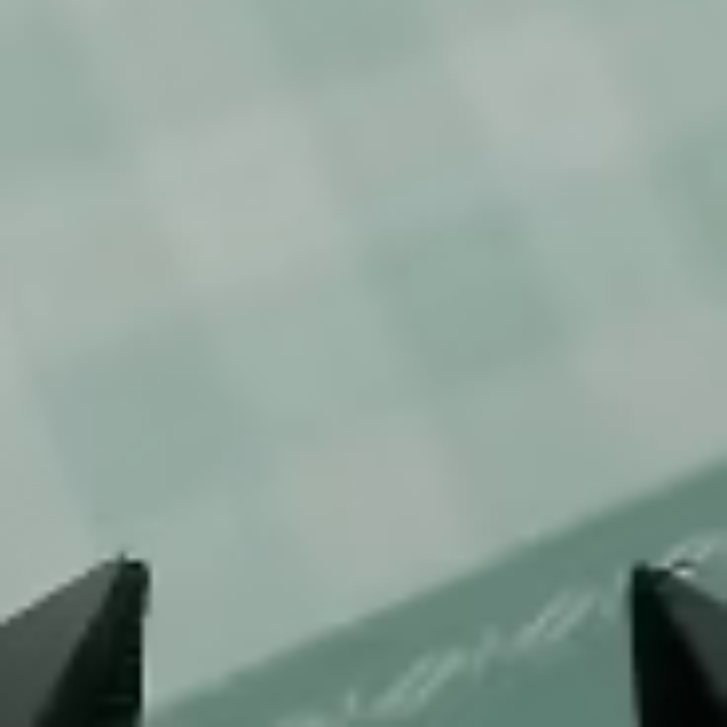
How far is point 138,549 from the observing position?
387 millimetres

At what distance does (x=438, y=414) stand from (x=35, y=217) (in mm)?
95

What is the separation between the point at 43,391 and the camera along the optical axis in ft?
1.265

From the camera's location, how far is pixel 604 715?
0.414 metres

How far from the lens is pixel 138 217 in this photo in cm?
39.7

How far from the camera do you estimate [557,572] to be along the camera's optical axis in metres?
0.415

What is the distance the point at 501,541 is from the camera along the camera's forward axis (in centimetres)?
41.2

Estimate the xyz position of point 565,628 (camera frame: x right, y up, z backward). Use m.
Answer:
(0.044, -0.058, -0.414)

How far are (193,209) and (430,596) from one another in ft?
0.316

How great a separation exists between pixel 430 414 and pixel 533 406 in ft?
0.080

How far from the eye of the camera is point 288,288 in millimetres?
405

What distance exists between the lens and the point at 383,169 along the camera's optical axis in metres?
0.417

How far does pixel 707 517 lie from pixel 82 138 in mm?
162

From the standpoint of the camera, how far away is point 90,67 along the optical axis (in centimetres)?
39.9

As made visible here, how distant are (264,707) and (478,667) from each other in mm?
48

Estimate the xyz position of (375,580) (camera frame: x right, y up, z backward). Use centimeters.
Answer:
(0.3, -4.6, -40.2)

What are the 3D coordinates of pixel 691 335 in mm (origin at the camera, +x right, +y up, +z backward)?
(75, 6, -434)

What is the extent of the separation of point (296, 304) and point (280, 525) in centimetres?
4.7
